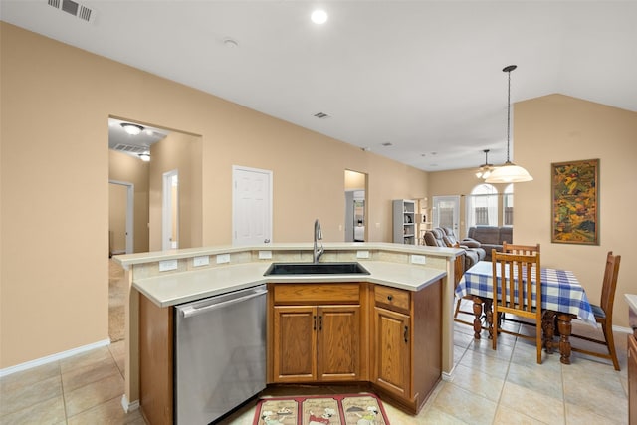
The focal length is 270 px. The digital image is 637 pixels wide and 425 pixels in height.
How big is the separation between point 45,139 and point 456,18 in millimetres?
3683

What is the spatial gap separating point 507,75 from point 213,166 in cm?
370

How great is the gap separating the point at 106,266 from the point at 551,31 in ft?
15.4

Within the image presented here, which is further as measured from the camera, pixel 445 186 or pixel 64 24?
pixel 445 186

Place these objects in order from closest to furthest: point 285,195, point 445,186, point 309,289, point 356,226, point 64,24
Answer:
point 309,289 < point 64,24 < point 285,195 < point 356,226 < point 445,186

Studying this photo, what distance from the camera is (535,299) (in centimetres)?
246

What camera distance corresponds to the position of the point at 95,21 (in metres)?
2.24

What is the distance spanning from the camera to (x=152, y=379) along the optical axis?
1644mm

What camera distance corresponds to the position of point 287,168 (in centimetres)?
461

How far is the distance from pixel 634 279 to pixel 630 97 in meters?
2.06

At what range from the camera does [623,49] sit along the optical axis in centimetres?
232

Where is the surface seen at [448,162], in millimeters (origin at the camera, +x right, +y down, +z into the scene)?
(3840, -1471, 7961)

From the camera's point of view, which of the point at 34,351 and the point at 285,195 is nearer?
the point at 34,351

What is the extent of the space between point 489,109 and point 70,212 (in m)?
5.35

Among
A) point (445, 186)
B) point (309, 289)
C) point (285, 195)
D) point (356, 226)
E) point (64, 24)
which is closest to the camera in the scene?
point (309, 289)

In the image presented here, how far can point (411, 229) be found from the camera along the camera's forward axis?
26.4 feet

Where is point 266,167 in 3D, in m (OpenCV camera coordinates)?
(-0.83, -0.71, 4.27)

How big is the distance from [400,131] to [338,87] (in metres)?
2.20

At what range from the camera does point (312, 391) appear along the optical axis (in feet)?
6.66

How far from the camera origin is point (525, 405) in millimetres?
1878

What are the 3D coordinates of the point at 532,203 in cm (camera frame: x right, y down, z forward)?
(294, -12, 369)

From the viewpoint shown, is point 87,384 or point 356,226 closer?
point 87,384

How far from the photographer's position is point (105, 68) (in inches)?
108
